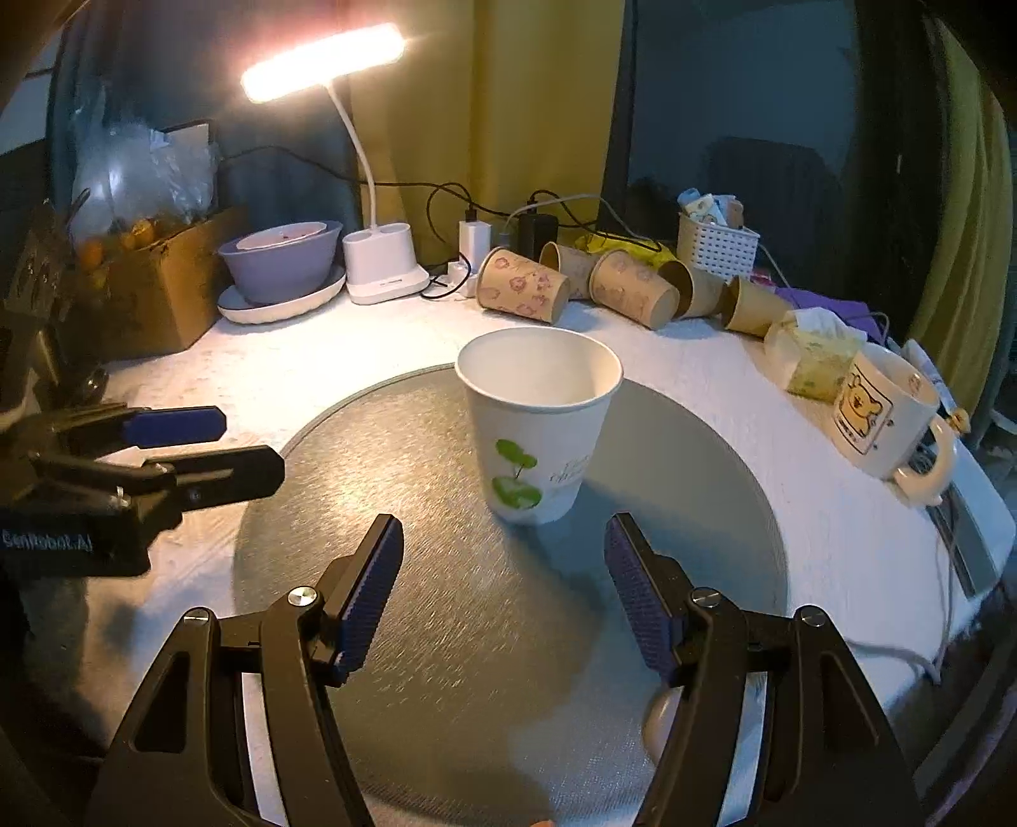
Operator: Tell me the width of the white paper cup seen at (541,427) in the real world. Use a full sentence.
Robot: The white paper cup seen at (541,427) has a width of 5.8 cm.
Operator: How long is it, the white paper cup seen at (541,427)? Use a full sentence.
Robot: In the real world, the longest dimension of the white paper cup seen at (541,427) is about 9.4 cm.
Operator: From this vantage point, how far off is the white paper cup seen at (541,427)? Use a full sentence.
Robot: The photo places the white paper cup seen at (541,427) at a depth of 14.9 cm.
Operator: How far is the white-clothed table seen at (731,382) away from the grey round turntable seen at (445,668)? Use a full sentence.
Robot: The Euclidean distance from the white-clothed table seen at (731,382) to the grey round turntable seen at (445,668) measures 33.0 cm.
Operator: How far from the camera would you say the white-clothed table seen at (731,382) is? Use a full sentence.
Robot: The camera's distance to the white-clothed table seen at (731,382) comes out to 32.2 cm.
